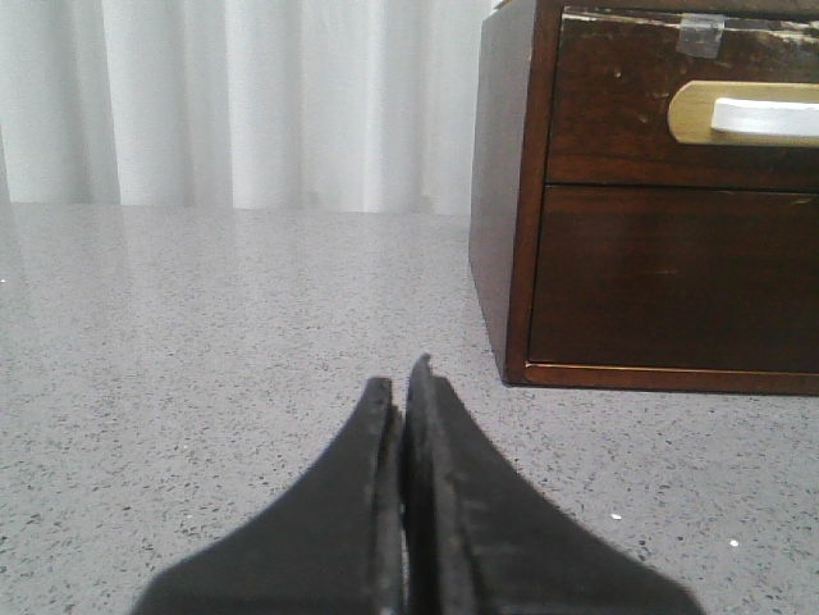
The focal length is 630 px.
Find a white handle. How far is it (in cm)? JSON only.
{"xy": [737, 115], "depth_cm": 28.7}
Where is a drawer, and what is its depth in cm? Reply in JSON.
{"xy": [623, 60], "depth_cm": 30.0}
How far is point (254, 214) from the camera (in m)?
0.752
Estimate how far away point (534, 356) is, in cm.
34.9
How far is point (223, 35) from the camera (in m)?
0.697
